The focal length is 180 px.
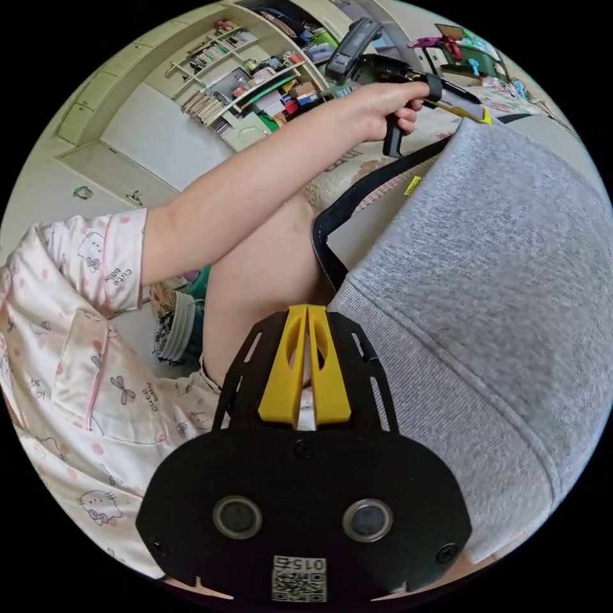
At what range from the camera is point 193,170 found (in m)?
2.276
